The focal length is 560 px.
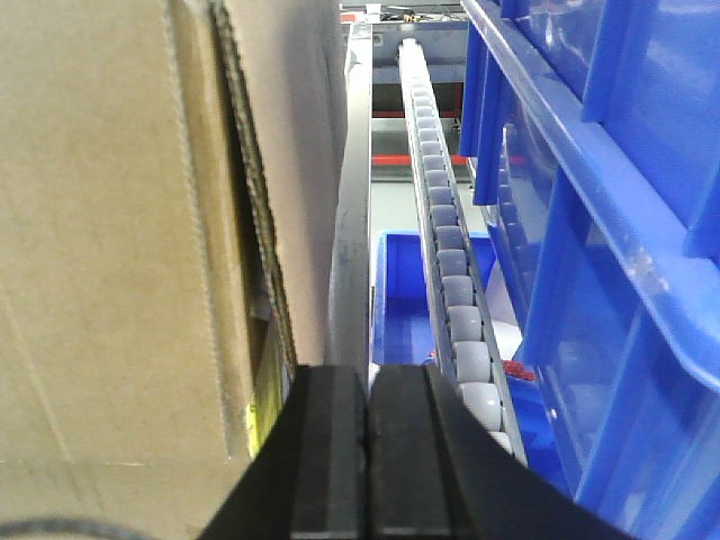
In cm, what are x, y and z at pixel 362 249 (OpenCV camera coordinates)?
(0.1, -0.1, 38.5)

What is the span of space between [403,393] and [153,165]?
8.2cm

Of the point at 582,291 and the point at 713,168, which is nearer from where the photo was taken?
the point at 713,168

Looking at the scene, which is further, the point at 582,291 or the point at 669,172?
the point at 582,291

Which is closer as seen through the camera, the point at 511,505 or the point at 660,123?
the point at 511,505

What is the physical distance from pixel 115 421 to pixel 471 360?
0.261 meters

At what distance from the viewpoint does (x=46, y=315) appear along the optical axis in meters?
0.155

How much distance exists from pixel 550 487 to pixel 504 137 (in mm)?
397

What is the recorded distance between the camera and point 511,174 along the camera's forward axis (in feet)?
1.352

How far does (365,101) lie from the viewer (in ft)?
1.926

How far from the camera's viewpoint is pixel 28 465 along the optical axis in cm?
18.8

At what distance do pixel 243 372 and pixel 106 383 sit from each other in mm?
40

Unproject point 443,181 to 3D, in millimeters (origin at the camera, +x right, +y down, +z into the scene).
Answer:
(88, -73, 584)

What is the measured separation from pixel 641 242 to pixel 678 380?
5.4 centimetres

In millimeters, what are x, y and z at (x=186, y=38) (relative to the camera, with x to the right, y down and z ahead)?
(-38, -46, 120)

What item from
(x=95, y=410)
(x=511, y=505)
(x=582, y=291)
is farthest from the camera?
(x=582, y=291)

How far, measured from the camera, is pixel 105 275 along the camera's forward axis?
148mm

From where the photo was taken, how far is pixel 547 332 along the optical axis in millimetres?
314

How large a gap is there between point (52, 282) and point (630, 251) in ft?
0.545

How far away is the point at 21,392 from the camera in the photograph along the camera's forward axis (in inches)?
6.75

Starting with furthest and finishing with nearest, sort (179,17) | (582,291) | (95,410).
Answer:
(582,291), (95,410), (179,17)

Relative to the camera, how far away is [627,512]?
0.723 ft

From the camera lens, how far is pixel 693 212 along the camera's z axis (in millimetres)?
166
